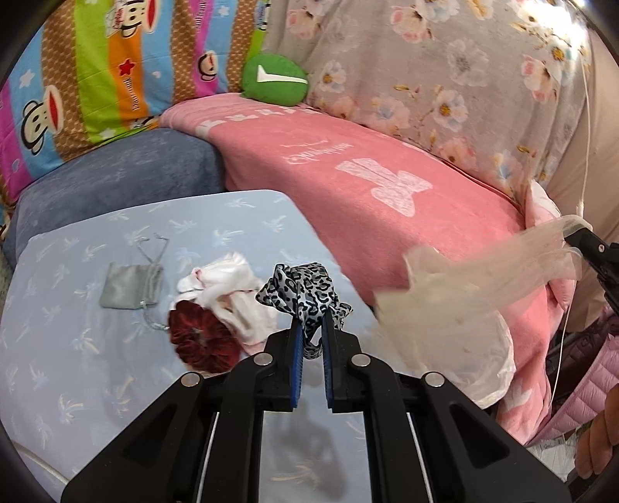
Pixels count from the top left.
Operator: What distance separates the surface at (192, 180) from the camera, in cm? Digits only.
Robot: 63.3
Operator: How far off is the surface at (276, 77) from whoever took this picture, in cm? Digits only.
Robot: 92.8
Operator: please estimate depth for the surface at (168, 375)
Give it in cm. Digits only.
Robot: 19.4
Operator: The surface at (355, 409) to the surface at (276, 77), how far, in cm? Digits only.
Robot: 127.1
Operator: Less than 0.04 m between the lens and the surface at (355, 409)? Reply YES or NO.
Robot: NO.
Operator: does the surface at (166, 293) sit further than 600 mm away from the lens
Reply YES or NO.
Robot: NO.
